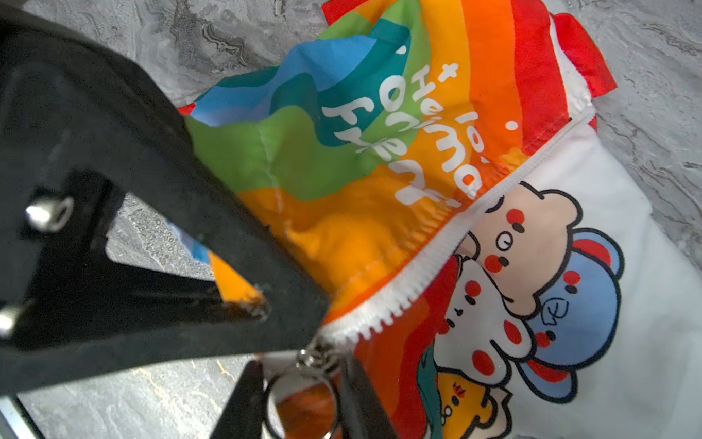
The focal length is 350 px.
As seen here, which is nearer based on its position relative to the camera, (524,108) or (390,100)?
(390,100)

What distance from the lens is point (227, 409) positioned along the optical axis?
7.5 cm

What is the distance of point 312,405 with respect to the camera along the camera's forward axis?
9.9 centimetres

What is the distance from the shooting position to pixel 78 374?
0.066 metres

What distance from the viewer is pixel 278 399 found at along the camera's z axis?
9.5 centimetres

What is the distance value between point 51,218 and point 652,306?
12.51 inches

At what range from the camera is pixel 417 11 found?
25.6cm

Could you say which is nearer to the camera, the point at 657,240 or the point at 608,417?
the point at 608,417

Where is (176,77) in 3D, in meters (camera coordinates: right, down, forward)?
(-0.183, -0.139, 0.326)

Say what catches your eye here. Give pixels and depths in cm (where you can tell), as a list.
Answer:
- metal pull ring [300,408]
- slider [315,355]: 9.8 cm

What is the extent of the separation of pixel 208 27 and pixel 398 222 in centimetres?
34.1

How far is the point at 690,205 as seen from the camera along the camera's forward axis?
1.081ft

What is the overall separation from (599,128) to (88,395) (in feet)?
1.572

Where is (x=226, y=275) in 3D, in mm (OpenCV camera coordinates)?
(-32, 13, 84)

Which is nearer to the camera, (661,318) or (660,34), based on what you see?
(661,318)

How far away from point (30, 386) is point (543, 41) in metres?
0.354

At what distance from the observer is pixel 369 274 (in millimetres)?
103

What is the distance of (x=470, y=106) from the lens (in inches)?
10.38
